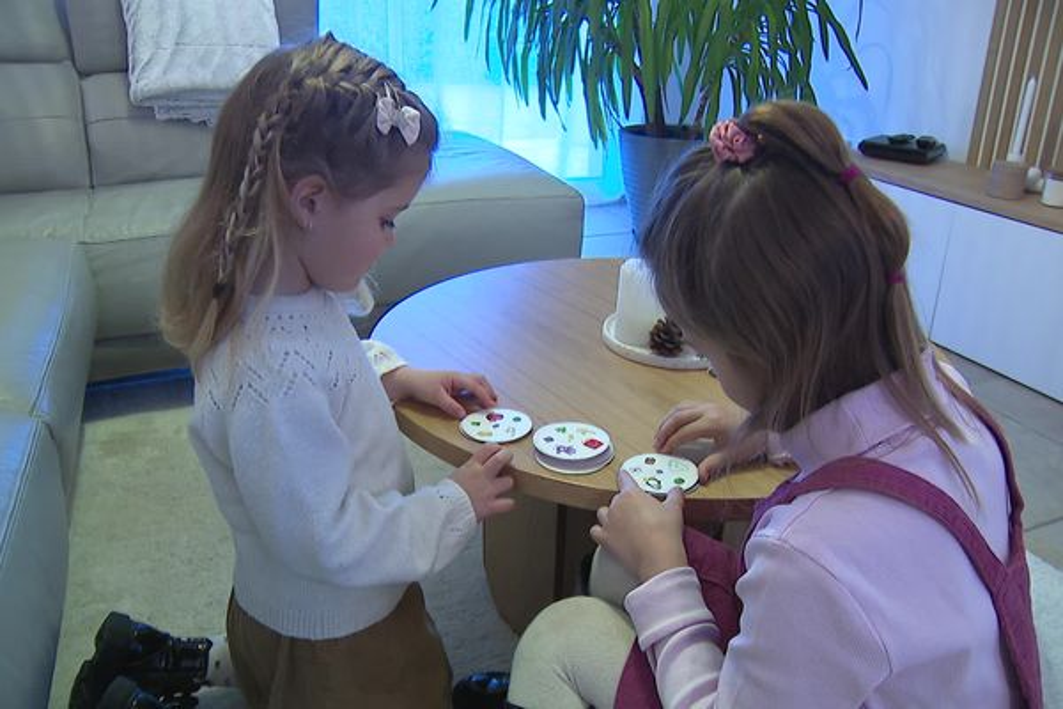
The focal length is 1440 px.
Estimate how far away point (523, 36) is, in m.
3.585
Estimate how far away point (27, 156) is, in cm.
301.8
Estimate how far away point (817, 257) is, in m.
1.424
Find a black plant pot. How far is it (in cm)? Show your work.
Location: (649, 163)
Opposite edges: (631, 227), (668, 126)
Span in the image = sqrt((668 - 631)^2 + (227 - 126)^2) = 108 px
Actual span: about 26.8 cm
Distance = focal length * actual span / span in the image = 1440 * 26.8 / 108 = 357.3 cm
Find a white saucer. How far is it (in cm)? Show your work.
Location: (649, 355)
Opposite edges: (603, 335), (711, 369)
Span in the image = sqrt((711 - 603)^2 + (369 - 335)^2) = 113 px
Actual span: about 15.9 cm
Distance = focal length * actual span / span in the image = 1440 * 15.9 / 113 = 202.6 cm
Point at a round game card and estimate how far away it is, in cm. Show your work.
Location: (576, 465)
Opposite edges: (539, 463), (612, 461)
Span in the image = sqrt((612 - 539)^2 + (463 - 461)^2) = 73 px
Actual span: about 8.9 cm
Distance = focal length * actual span / span in the image = 1440 * 8.9 / 73 = 175.6 cm
